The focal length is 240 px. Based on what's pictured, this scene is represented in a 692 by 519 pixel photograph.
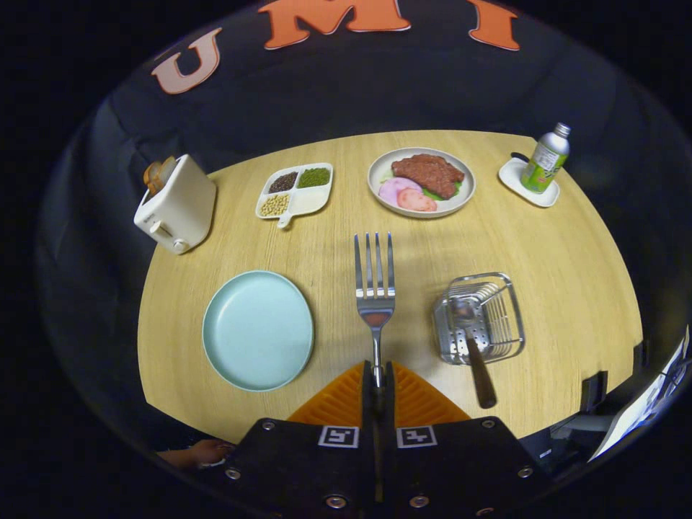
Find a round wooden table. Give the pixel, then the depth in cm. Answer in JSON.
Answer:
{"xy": [546, 252], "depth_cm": 30.4}

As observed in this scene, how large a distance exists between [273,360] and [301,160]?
55.6cm

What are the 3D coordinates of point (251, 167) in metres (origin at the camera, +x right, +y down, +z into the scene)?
(-0.299, -0.323, 0.642)

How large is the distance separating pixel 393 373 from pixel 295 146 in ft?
2.56

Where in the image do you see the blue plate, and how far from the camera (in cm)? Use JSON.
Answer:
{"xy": [258, 330], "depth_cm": 35.4}

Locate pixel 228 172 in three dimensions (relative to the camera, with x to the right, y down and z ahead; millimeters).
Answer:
(-399, -327, 666)

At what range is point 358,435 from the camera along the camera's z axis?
0.06 metres

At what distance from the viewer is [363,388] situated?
10.2cm

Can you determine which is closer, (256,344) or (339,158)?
(256,344)

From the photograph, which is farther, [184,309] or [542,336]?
[184,309]

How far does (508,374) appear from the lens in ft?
0.77

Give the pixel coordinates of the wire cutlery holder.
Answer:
[481,317]

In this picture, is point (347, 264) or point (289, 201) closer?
point (347, 264)

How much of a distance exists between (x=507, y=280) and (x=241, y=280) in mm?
395

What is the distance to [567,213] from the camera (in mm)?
326

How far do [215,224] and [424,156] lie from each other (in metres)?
0.53

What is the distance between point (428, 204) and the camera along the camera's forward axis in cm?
39.7

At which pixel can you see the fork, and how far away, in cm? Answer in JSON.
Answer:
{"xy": [375, 305], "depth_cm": 14.9}

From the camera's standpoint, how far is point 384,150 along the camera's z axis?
53.8cm

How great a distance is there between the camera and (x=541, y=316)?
0.26 metres

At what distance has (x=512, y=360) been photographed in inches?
9.55
